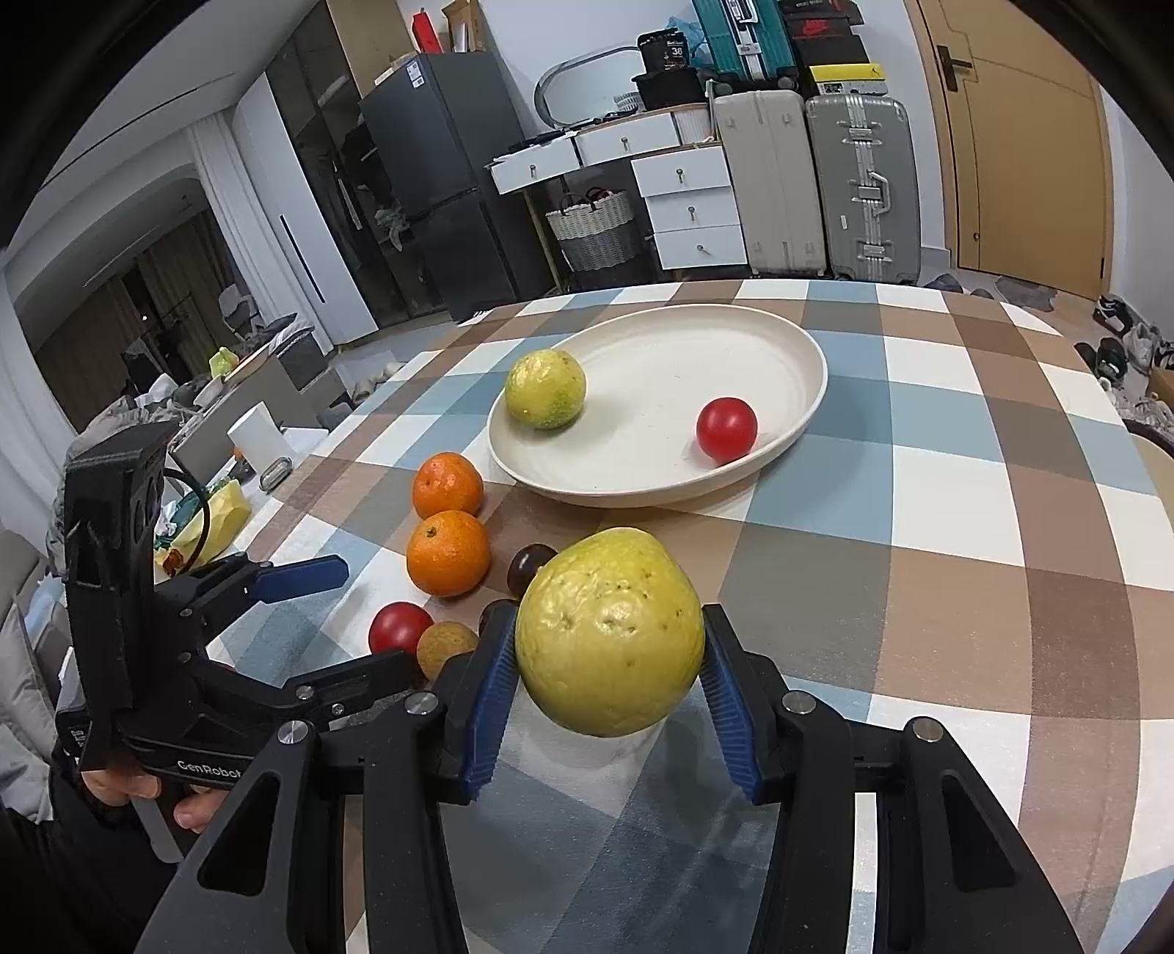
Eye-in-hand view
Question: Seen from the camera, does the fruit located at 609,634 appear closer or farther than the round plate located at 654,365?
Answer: closer

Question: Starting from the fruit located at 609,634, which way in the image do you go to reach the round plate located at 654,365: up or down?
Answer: up

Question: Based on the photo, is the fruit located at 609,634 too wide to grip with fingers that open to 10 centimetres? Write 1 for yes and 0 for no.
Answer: 0

